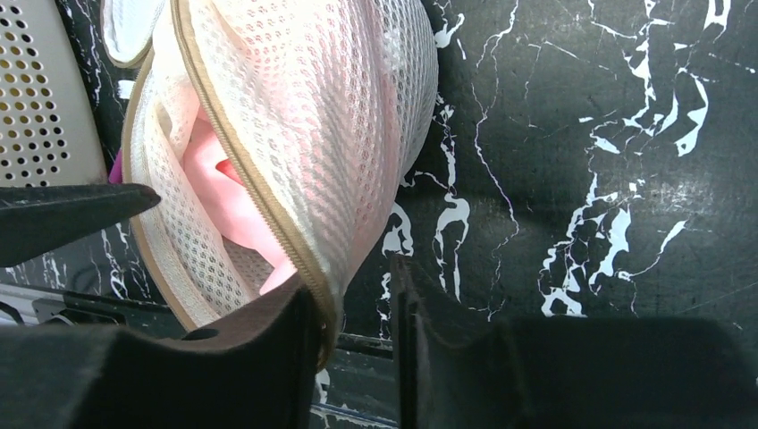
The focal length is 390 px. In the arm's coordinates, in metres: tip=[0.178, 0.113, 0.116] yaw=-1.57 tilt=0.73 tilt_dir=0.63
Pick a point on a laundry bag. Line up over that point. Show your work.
Laundry bag: pixel (282, 102)
Where the gripper would land: (441, 201)
Gap right in the picture ≈ -0.016 m
Gap up in the picture ≈ 0.059 m
Picture right, in the arm's axes = (cos(yaw), sin(yaw)) = (cos(-1.57), sin(-1.57)) = (0.001, -1.000)
Picture up, in the arm's axes = (-sin(yaw), cos(yaw)) = (1.000, 0.001)
Move = gap right · picture right + gap up · picture up = -0.016 · (0.001, -1.000) + 0.059 · (1.000, 0.001) = (0.059, 0.016) m
New position = tip + move = (0.178, 0.113) + (0.059, 0.016) = (0.237, 0.129) m
Length of the move = √(0.059² + 0.016²) = 0.061 m
Lined up before moving (within 0.02 m)? 0.061 ≥ 0.02, so no
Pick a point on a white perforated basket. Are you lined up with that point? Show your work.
White perforated basket: pixel (51, 152)
Where the gripper would land: (441, 201)
Gap right in the picture ≈ -0.319 m
Gap up in the picture ≈ 0.016 m
Picture right, in the arm's axes = (cos(yaw), sin(yaw)) = (cos(-1.57), sin(-1.57)) = (0.001, -1.000)
Picture up, in the arm's axes = (-sin(yaw), cos(yaw)) = (1.000, 0.001)
Move = gap right · picture right + gap up · picture up = -0.319 · (0.001, -1.000) + 0.016 · (1.000, 0.001) = (0.016, 0.319) m
New position = tip + move = (0.178, 0.113) + (0.016, 0.319) = (0.194, 0.432) m
Length of the move = √(0.016² + 0.319²) = 0.319 m
Lined up (within 0.02 m)? 0.319 ≥ 0.02, so no
